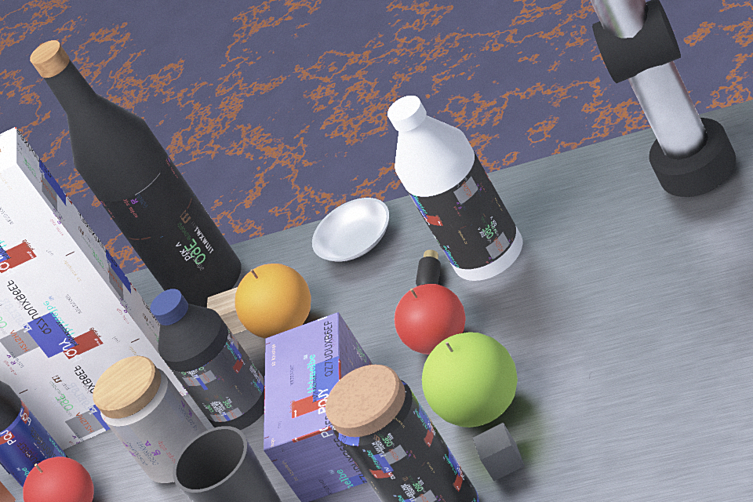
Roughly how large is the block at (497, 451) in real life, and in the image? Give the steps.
True size ≈ 3.8 cm
Edge pixels: (487, 430), (508, 473)
Apparent size = √((508 − 487)² + (473 − 430)²) = 48 px
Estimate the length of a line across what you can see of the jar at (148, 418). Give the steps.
True size ≈ 6.5 cm
Edge pixels: (120, 441), (180, 393)
Apparent size = √((180 − 120)² + (441 − 393)²) = 77 px
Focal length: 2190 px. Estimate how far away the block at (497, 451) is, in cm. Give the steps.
Distance = focal length × true size ÷ apparent size = 2190 × 3.8 ÷ 48 = 173.4 cm
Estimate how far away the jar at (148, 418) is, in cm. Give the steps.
Distance = focal length × true size ÷ apparent size = 2190 × 6.5 ÷ 77 = 184.9 cm
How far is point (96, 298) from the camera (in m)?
1.915
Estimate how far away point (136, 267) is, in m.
3.721
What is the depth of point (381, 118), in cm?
371.1
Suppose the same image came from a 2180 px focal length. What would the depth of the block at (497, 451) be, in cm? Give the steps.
Distance = focal length × true size ÷ apparent size = 2180 × 3.8 ÷ 48 = 172.6 cm
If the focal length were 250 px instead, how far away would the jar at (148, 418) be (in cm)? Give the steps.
Distance = focal length × true size ÷ apparent size = 250 × 6.5 ÷ 77 = 21.1 cm
